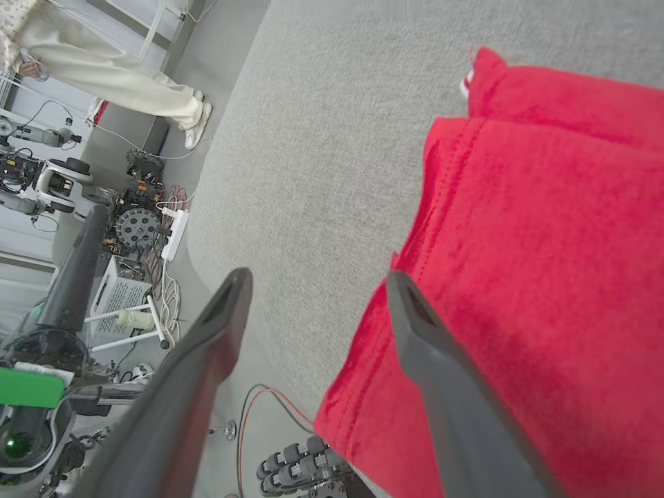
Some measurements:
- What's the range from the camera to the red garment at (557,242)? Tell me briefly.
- 11.4 cm.
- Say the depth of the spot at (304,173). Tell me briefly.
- Maybe 27.5 cm.
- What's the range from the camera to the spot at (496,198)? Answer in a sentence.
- I'd say 12.5 cm.
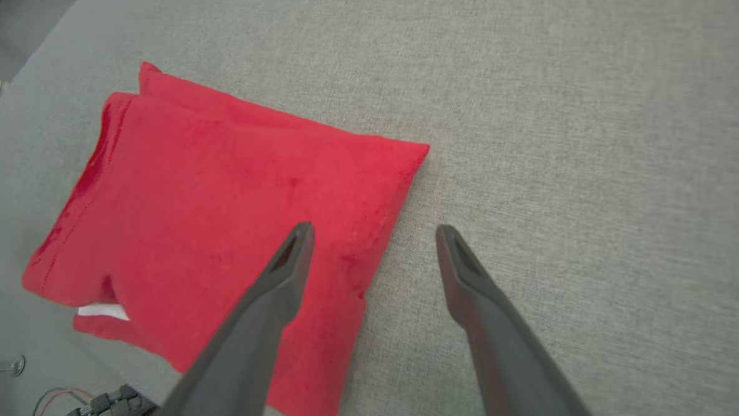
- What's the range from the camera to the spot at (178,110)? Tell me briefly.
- 20.0 cm.
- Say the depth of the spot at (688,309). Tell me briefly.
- Maybe 12.8 cm.
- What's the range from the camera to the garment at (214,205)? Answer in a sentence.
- I'd say 16.8 cm.
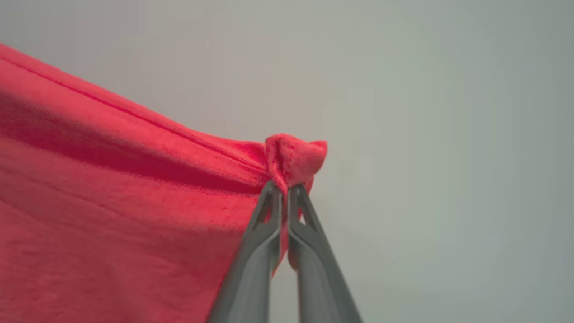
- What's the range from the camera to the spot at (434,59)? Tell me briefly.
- 16.7 cm.
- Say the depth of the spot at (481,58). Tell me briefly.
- Maybe 16.4 cm.
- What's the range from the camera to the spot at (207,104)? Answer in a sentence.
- I'd say 25.7 cm.
